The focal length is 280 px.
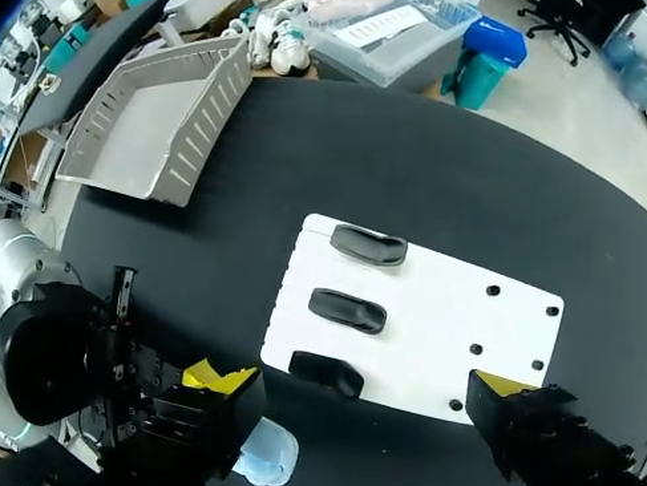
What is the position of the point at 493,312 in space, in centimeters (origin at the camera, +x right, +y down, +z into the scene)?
(16.6, 6.7, 23.2)

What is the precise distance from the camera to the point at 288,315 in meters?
0.266

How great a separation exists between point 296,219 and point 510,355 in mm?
265

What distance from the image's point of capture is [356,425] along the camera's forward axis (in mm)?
237

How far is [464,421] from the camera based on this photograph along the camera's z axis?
21.2cm

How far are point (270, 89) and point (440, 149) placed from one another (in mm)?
244

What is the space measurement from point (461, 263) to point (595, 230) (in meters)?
0.217

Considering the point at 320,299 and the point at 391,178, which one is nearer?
the point at 320,299

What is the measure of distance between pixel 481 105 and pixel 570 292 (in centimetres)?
127.8

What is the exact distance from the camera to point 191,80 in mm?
392

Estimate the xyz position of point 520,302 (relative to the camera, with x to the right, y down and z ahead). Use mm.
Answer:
(198, 57, 229)

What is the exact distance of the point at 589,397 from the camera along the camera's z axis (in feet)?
0.611

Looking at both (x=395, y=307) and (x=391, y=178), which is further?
(x=391, y=178)

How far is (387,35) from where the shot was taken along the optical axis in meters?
0.488

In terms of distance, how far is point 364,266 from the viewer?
26.4 centimetres

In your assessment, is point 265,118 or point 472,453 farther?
point 265,118

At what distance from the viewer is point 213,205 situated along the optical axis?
12.56 inches

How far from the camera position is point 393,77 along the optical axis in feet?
1.534

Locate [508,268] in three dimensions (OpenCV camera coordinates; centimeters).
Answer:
(19.2, 2.4, 24.6)

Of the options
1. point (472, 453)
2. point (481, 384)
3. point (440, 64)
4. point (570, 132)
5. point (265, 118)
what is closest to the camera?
point (481, 384)

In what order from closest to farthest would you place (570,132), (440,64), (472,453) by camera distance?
(472,453) < (440,64) < (570,132)

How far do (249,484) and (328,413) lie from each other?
15.5cm

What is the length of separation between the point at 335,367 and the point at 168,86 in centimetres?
53.3
